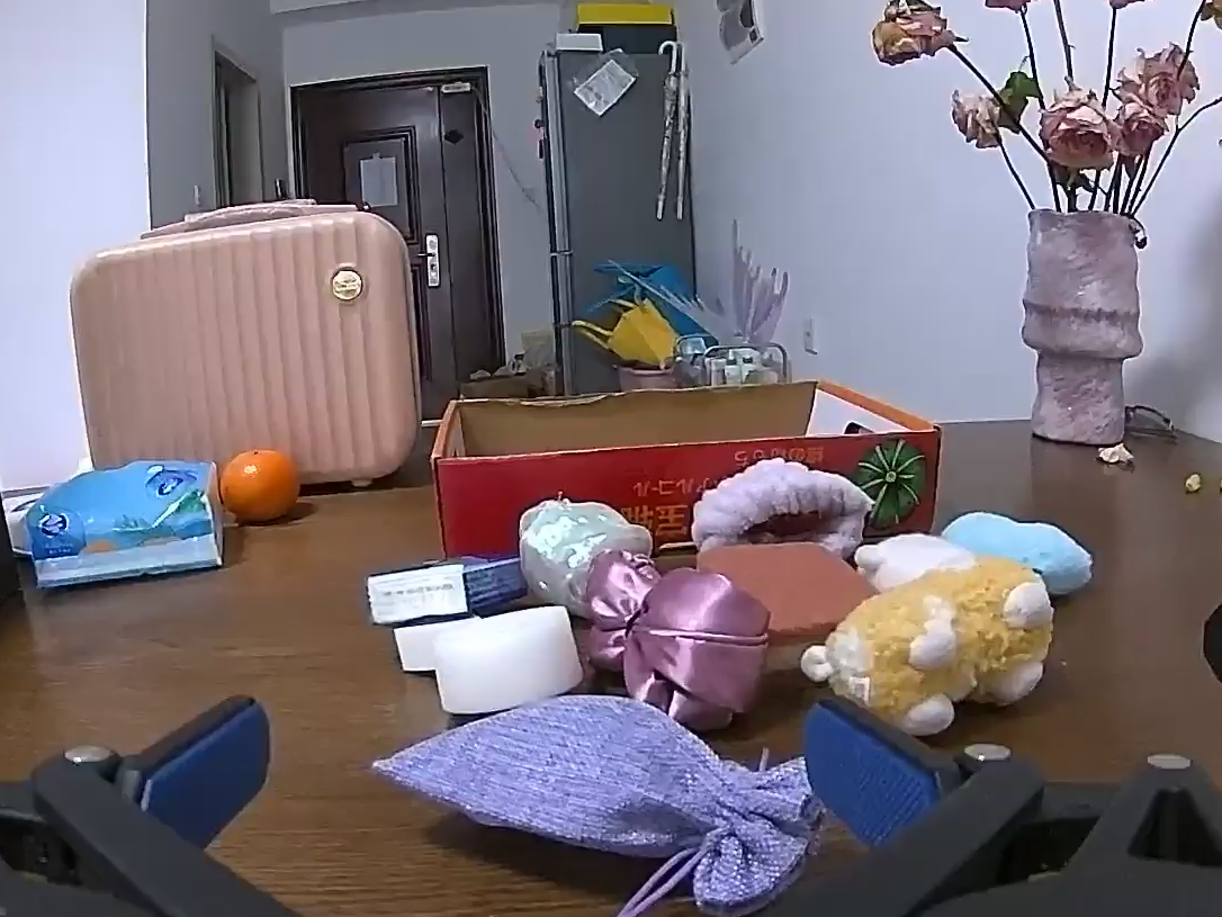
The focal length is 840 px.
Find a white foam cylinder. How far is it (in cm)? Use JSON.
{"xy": [522, 656], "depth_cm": 32.3}
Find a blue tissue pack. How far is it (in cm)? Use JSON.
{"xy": [141, 519], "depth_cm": 51.0}
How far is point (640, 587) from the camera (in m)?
0.36
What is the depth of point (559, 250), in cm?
318.1
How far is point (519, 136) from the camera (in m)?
4.65
